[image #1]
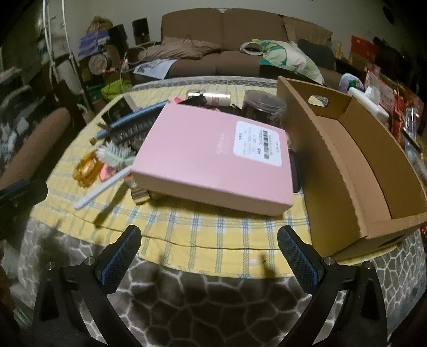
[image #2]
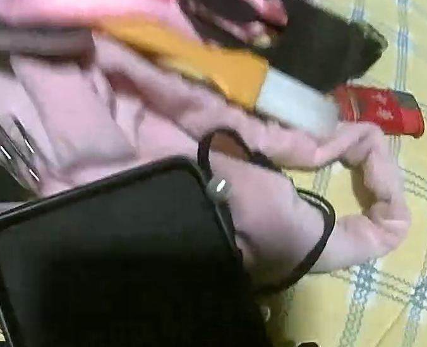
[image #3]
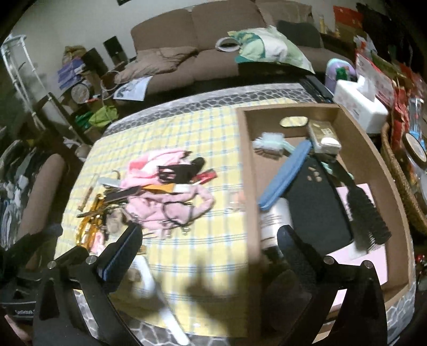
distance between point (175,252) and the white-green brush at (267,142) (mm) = 254
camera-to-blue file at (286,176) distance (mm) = 216
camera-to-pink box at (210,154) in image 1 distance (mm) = 169
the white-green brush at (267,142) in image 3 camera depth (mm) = 292
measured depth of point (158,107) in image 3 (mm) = 563
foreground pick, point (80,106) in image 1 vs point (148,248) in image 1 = point (148,248) in image 1
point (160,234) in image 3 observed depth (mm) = 259
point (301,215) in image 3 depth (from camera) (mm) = 198
